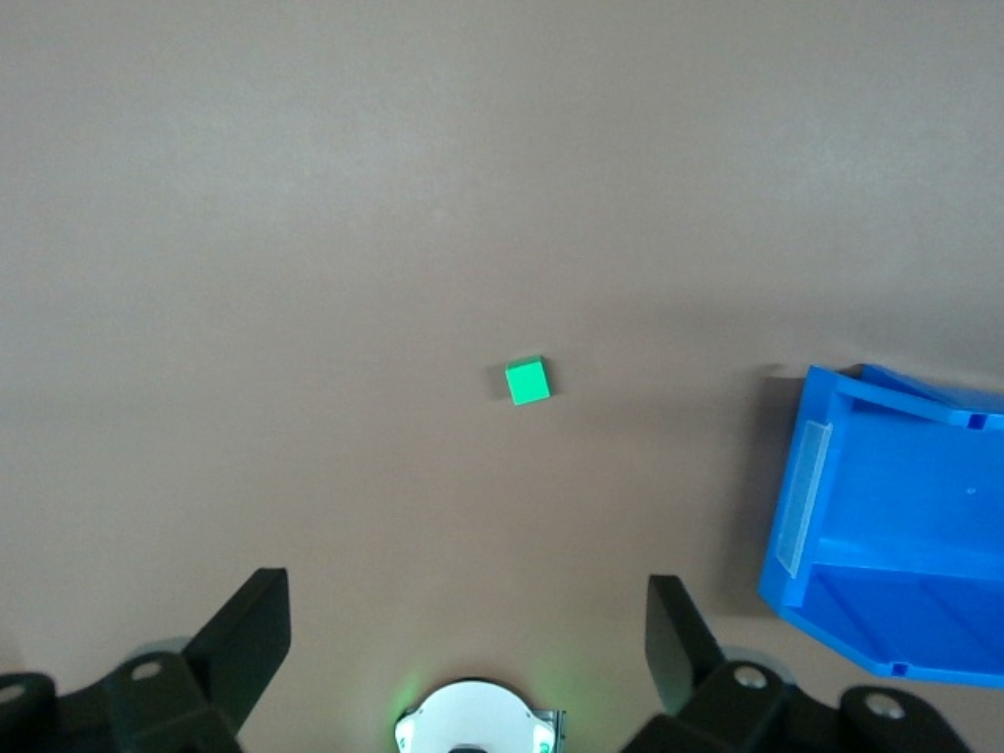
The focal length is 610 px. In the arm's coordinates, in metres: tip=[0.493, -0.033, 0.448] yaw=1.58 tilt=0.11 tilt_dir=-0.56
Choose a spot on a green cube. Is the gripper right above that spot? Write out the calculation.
Green cube: at (529, 381)
Spot straight below the gripper: (522, 368)
Offset right in the image ≈ 0.007 m
Offset up in the image ≈ -0.013 m
Image right, in the arm's axes = (cos(yaw), sin(yaw)) = (cos(1.58), sin(1.58)) = (-0.009, 1.000)
Image up, in the arm's axes = (-sin(yaw), cos(yaw)) = (-1.000, -0.009)
Move = offset right × image right + offset up × image up = 0.007 × (-0.009, 1.000) + (-0.013) × (-1.000, -0.009) = (0.013, 0.007) m
Target = tip + move = (0.493, -0.033) + (0.013, 0.007) = (0.506, -0.026) m
Length of the move = √(0.013² + 0.007²) = 0.015 m
Lined up (within 0.02 m)? 0.015 < 0.02, so yes
